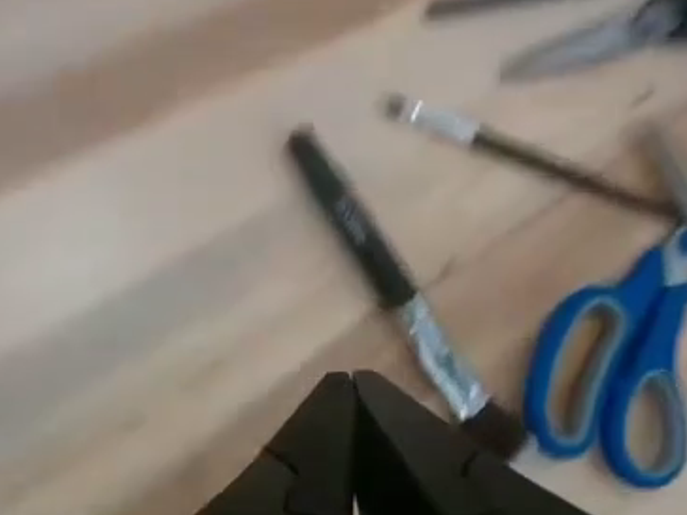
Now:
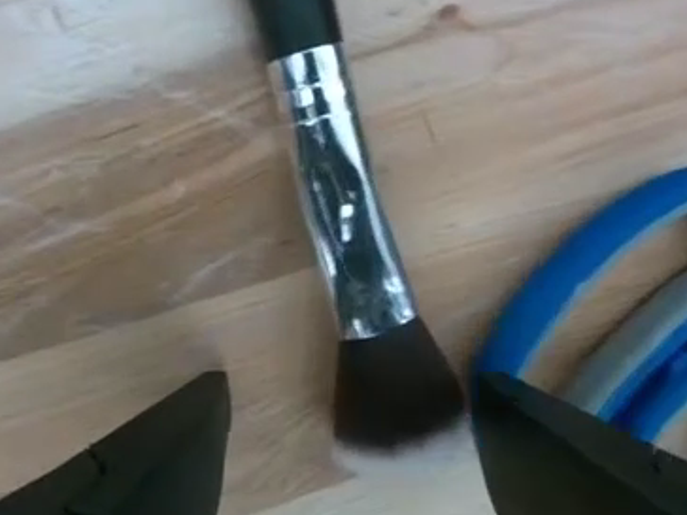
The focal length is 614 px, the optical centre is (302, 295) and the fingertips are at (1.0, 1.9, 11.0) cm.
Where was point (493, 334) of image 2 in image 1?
[526, 397]
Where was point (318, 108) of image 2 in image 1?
[415, 322]
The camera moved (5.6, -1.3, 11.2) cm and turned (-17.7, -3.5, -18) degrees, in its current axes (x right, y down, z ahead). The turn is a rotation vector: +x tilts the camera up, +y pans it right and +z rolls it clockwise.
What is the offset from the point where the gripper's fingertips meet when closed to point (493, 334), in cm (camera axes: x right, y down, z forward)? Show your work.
In image 1: (526, 397)
Lens distortion: small
Without the rotation = (526, 397) rotated by (17.7, 3.5, 18) degrees = (551, 280)
Shift in x = 551 - 493 = 58 px
Pixels from centre = 551 - 302 = 249 px
Depth = (focal length * move right - pixels from centre * move ahead) / shift = (614 * 5.6 - 249 * 11.2) / 58 = (3438.4 - 2788.8) / 58 = 649.6 / 58 = 11.2 cm
Right of the camera = (x - centre x) * depth / focal length = (493 - 302) * 11.2 / 614 = 3.5 cm
Down from the camera = (y - centre y) * depth / focal length = (334 - 295) * 11.2 / 614 = 0.7 cm
From the fingertips = (right, down, depth) - fingertips = (3.5, 0.7, 11.2) - (1.0, 1.9, 11.0) = (2.5, -1.2, 0.2) cm
Would closing now pinch that exact spot? maybe
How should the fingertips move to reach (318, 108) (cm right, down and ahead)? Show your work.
In image 1: (415, 322)
Lens distortion: small
Without the rotation = (415, 322) rotated by (17.7, 3.5, 18) degrees = (473, 173)
Shift in x = 473 - 318 = 155 px
Pixels from centre = 473 - 302 = 171 px
Depth = (focal length * move right - pixels from centre * move ahead) / shift = (614 * 5.6 - 171 * 11.2) / 155 = (3438.4 - 1915.2) / 155 = 1523.2 / 155 = 9.8 cm
Right of the camera = (x - centre x) * depth / focal length = (318 - 302) * 9.8 / 614 = 0.3 cm
Down from the camera = (y - centre y) * depth / focal length = (108 - 295) * 9.8 / 614 = -3.0 cm
From the fingertips = (right, down, depth) - fingertips = (0.3, -3.0, 9.8) - (1.0, 1.9, 11.0) = (-0.7, -4.9, -1.2) cm
Would closing now pinch that exact spot? no
